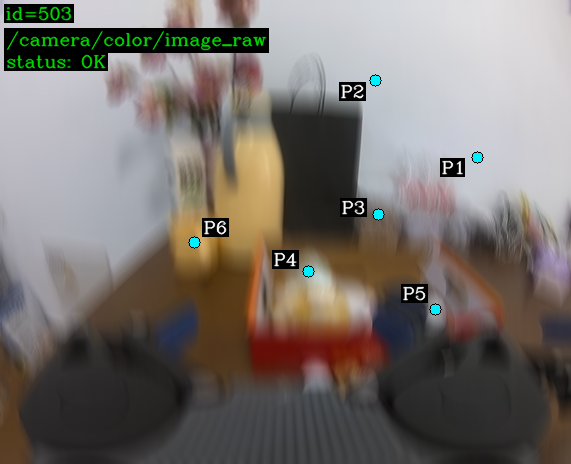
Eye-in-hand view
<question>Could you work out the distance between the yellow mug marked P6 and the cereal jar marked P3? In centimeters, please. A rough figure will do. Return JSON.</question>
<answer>{"estimate_cm": 41}</answer>
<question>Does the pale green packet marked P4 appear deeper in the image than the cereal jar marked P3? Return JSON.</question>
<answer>{"estimate": false}</answer>
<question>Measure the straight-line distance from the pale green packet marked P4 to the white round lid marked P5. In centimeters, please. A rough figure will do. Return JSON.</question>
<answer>{"estimate_cm": 19}</answer>
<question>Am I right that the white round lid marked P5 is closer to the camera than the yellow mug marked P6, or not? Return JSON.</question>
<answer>{"estimate": true}</answer>
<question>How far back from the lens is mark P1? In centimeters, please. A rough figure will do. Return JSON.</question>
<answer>{"estimate_cm": 66}</answer>
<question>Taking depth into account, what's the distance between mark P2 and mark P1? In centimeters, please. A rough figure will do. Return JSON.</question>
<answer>{"estimate_cm": 39}</answer>
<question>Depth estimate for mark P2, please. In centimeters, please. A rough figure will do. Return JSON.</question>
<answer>{"estimate_cm": 62}</answer>
